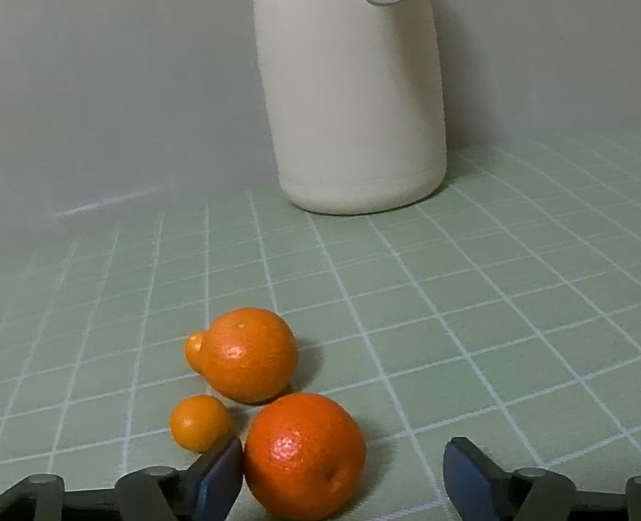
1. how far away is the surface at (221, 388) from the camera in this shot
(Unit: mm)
201 millimeters
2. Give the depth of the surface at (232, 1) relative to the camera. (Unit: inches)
16.2 inches
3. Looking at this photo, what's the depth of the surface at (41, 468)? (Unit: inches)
7.5 inches
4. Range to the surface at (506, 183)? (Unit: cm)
38.8 centimeters
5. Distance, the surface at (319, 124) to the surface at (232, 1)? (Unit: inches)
6.6 inches
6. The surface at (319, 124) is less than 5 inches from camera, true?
No
